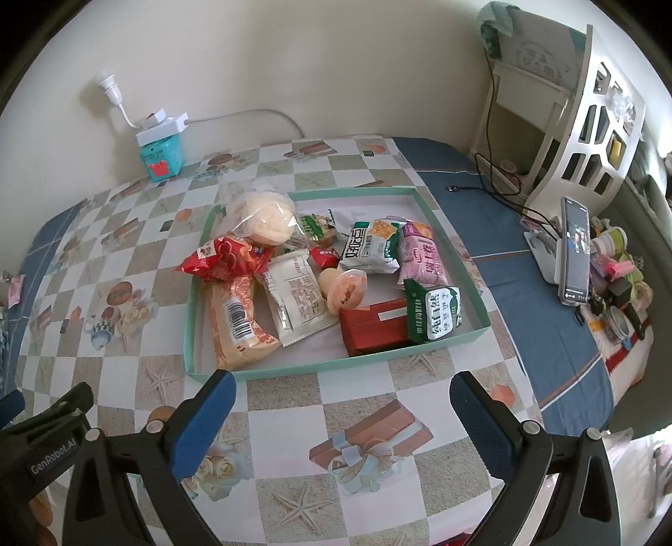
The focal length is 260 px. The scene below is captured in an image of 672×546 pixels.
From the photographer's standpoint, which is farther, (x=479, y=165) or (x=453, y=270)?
(x=479, y=165)

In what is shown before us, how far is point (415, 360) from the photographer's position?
235 millimetres

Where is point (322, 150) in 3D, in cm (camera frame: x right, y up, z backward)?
(-3.5, 28.9, -45.4)

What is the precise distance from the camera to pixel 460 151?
57.6 centimetres

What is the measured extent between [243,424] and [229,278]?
131 mm

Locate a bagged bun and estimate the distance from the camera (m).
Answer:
[264,218], 0.224 m

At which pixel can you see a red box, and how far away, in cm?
[374,329], 22.1 cm

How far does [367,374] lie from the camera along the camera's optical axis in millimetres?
226

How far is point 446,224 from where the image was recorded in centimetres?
34.8

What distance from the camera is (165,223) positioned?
33.0 centimetres

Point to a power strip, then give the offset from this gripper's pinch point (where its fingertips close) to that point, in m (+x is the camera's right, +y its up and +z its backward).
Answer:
[162, 129], offset (-0.339, 0.353, -0.197)

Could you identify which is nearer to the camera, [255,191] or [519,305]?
[255,191]

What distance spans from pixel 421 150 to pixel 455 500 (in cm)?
60.8

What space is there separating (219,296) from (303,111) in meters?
0.453

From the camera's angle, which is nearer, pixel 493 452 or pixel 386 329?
pixel 493 452

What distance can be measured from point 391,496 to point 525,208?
1.627 ft

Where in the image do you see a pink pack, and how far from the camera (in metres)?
(422, 256), 0.257 metres

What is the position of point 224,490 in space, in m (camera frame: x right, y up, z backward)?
(-0.097, -0.163, -0.155)

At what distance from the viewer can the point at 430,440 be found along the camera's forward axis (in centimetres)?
18.9

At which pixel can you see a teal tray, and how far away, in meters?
(336,365), 0.213 meters

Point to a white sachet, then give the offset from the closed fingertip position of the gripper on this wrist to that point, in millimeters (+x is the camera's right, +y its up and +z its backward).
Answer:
(298,300), offset (-39, 33, -104)

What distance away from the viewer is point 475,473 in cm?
16.7

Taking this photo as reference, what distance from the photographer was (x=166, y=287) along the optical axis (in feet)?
0.876
